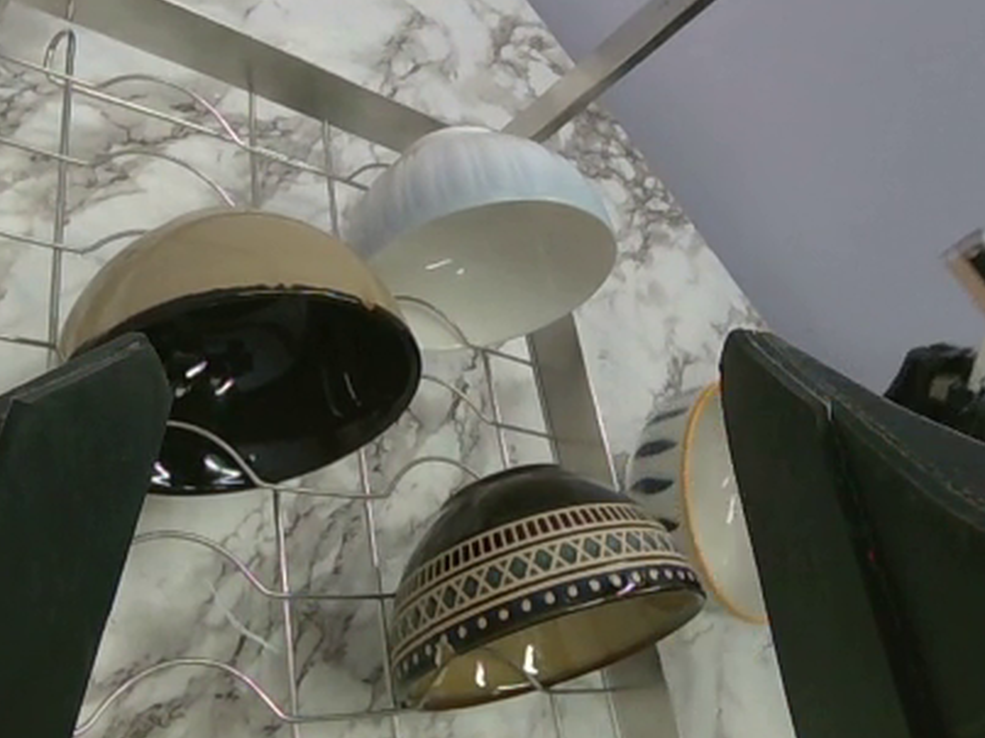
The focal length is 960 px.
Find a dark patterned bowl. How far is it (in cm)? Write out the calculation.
Location: (541, 587)
Edge pixels: (388, 629), (666, 528)
Apparent size = sqrt((666 - 388)**2 + (629 - 528)**2) = 296 px
Physical size ~ 9.8 cm
Distance from the camera = focal length * physical size / apparent size = 960 * 9.8 / 296 = 31.8 cm
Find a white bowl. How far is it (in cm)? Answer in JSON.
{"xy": [480, 233], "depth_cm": 37.6}
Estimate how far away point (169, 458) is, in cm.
31.6
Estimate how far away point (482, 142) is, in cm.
37.7
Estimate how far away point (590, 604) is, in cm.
28.8
